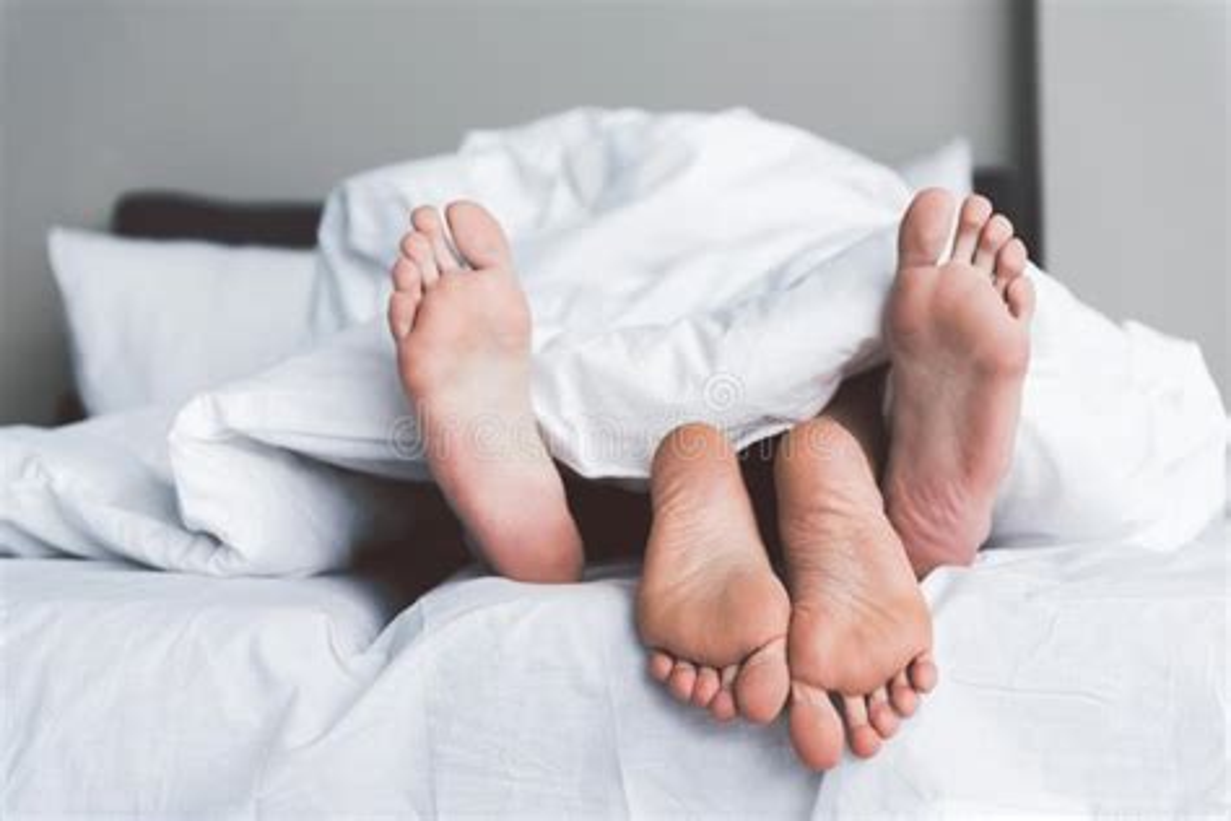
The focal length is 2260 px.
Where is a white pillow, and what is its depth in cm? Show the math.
Position in the image: (175, 315)
Edges: (68, 320), (310, 305)
Apparent size = √((310 - 68)² + (320 - 305)²) = 242 px
Physical size ≈ 37.1 cm
Depth = focal length × physical size / apparent size = 2260 × 37.1 / 242 = 346.5 cm
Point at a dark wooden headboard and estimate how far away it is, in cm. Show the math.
Position in the image: (307, 214)
Edges: (112, 229), (1024, 190)
Apparent size = √((1024 - 112)² + (229 - 190)²) = 913 px
Physical size ≈ 157.2 cm
Depth = focal length × physical size / apparent size = 2260 × 157.2 / 913 = 389.1 cm
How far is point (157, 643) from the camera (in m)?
2.065
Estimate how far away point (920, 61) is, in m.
3.986
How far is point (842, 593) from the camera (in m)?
1.941
